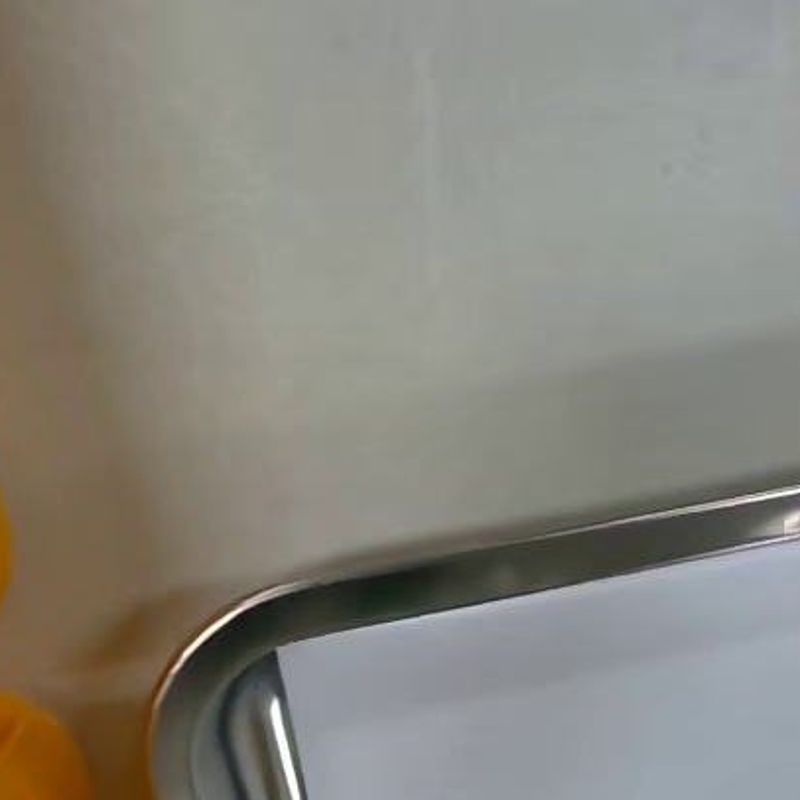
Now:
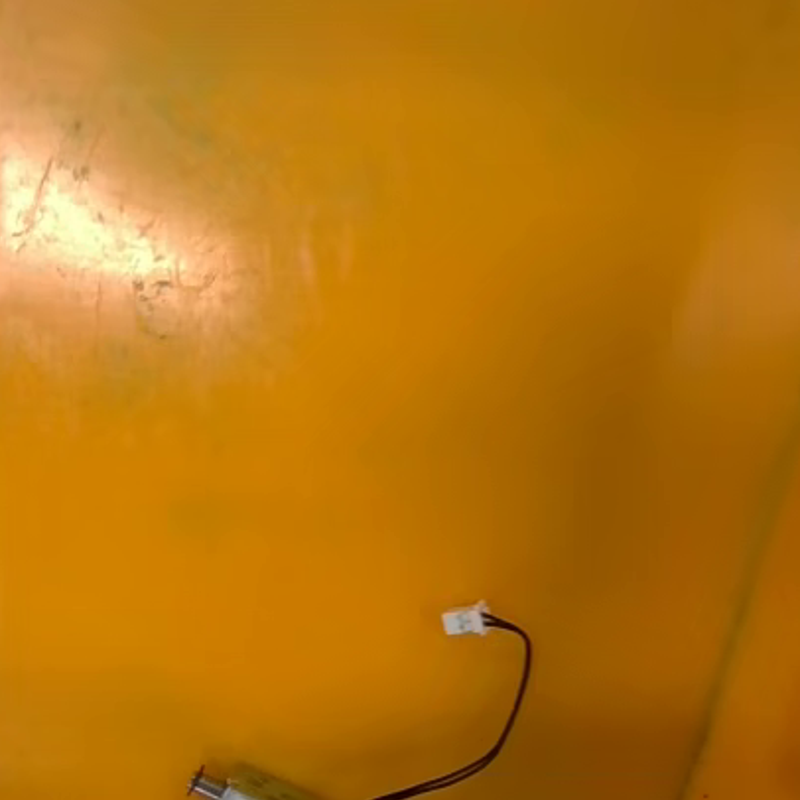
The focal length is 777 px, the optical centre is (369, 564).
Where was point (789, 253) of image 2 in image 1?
out of view
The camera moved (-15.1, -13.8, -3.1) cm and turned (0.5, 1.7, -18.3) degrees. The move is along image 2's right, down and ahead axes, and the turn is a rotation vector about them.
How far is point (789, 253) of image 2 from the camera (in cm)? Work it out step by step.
In image 1: out of view, so can't triangulate
Depth by eye ≈ 13.9 cm
